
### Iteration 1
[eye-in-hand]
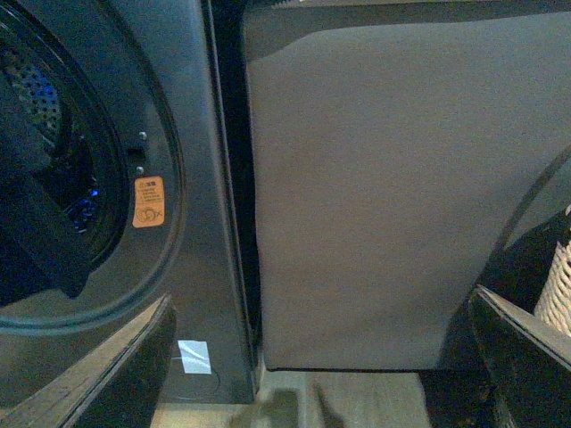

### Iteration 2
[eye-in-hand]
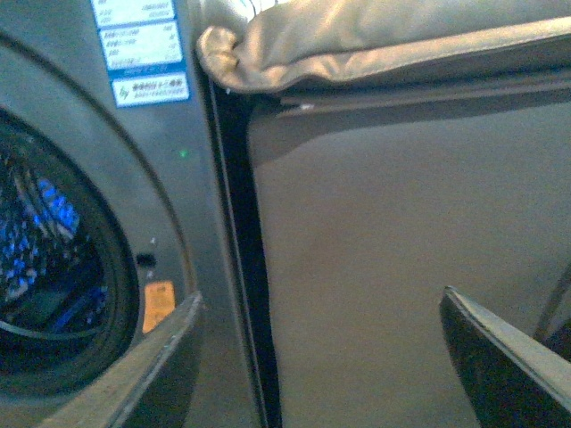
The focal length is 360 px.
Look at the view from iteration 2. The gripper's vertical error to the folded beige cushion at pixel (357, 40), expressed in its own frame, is 5 cm up.
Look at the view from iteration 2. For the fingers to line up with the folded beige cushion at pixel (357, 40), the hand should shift 5 cm right.
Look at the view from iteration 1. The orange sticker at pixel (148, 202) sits 35 cm from the gripper's fingertips.
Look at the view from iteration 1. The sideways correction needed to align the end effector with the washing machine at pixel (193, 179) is 11 cm left.
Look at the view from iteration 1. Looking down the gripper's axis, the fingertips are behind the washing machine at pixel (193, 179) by 28 cm.
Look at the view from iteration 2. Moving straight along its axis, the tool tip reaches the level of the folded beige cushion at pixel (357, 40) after 25 cm.
